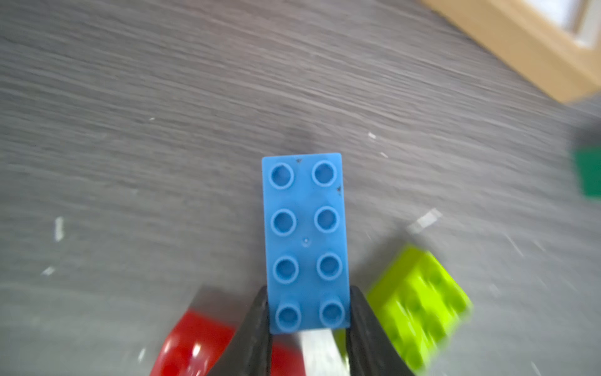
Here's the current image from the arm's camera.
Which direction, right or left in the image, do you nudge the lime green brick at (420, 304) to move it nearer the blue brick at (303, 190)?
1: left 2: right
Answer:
1
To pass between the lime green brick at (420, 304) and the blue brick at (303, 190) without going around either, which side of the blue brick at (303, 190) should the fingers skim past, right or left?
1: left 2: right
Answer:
2
